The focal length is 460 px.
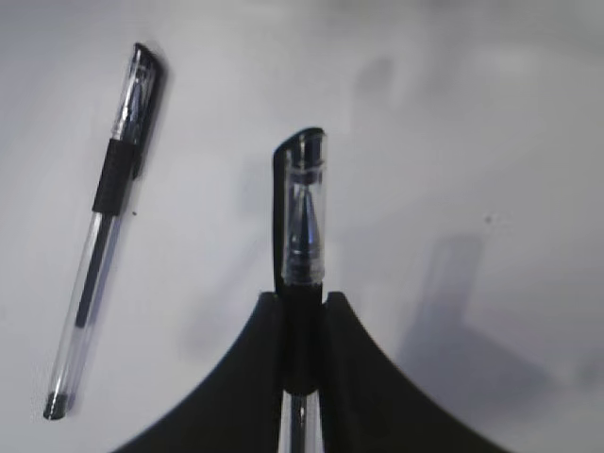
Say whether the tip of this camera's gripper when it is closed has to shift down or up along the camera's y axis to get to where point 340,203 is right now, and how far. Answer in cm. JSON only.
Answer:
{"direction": "up", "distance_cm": 2.8}

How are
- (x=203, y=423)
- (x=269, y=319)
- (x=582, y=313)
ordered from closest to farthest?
(x=203, y=423) < (x=269, y=319) < (x=582, y=313)

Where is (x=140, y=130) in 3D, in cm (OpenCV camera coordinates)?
(-6.7, -3.2, 19.0)

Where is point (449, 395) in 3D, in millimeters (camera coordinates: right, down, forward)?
(57, 73, 182)

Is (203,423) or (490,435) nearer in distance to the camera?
(203,423)

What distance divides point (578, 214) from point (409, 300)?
7.2cm

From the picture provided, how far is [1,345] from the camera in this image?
0.199 metres

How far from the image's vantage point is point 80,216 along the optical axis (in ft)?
0.643

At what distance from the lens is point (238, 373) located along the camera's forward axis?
0.263 ft

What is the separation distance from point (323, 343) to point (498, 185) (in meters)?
0.119

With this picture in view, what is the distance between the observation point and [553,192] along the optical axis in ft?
0.593

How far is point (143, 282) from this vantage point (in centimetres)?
19.3

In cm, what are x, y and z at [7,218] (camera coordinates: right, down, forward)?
(-12.7, 0.4, 19.9)

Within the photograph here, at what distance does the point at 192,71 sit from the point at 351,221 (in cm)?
9.0

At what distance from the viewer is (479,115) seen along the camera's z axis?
7.22 inches

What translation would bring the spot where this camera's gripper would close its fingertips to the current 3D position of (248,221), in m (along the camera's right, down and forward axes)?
(-0.022, -0.020, 0.069)

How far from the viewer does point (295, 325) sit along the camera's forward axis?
0.111m

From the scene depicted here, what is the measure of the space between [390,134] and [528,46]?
6.2 cm

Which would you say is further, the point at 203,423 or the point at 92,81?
the point at 92,81

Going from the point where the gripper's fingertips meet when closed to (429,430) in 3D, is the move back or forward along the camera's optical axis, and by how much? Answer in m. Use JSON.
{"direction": "back", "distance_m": 0.058}

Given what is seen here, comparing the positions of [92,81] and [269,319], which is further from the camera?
[92,81]

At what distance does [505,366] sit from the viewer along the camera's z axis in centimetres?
18.1

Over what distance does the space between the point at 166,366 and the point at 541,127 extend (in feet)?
0.582

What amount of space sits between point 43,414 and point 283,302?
5.63 inches

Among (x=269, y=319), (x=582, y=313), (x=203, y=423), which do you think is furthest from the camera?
(x=582, y=313)

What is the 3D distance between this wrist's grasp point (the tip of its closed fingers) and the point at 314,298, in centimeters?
1.2

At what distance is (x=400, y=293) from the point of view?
18.5cm
